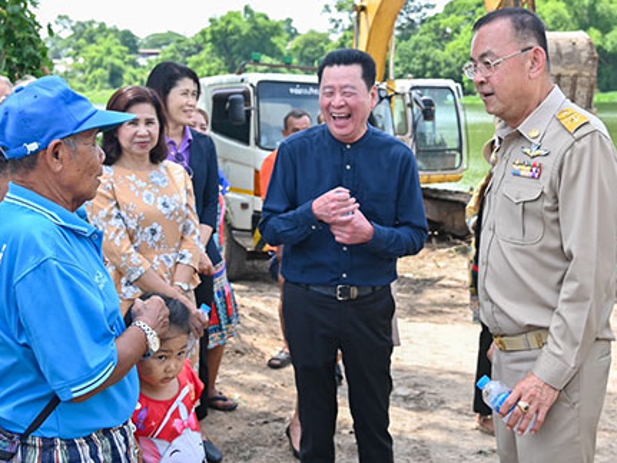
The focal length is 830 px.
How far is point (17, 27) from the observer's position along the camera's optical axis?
6058mm

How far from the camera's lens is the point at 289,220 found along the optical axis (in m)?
3.44

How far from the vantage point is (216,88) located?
11109 millimetres

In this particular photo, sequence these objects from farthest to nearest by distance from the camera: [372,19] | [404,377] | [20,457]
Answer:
[372,19]
[404,377]
[20,457]

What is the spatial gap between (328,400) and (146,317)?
1.52 m

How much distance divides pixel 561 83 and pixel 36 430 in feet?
26.4

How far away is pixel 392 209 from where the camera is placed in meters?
3.54

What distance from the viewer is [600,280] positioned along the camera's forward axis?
2614 millimetres

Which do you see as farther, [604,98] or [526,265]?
[604,98]

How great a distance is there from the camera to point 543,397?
2.62 m

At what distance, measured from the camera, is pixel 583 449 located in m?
2.69

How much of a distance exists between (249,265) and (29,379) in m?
9.37

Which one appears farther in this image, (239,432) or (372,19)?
(372,19)

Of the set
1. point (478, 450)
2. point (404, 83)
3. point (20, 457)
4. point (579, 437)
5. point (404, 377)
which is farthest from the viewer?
point (404, 83)

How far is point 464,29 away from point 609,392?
2272 inches

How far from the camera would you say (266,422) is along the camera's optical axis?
543 cm

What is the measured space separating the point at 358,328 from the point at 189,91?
1.88m

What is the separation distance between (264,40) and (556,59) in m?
60.6

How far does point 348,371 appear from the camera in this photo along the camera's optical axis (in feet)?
11.6

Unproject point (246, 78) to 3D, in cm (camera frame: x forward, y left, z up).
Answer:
(1070, 79, 195)

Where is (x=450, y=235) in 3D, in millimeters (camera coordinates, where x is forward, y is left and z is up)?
(13042, -2187, -70)

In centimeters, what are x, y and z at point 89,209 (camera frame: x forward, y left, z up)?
(374, 99, 10)

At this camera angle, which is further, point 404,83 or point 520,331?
point 404,83
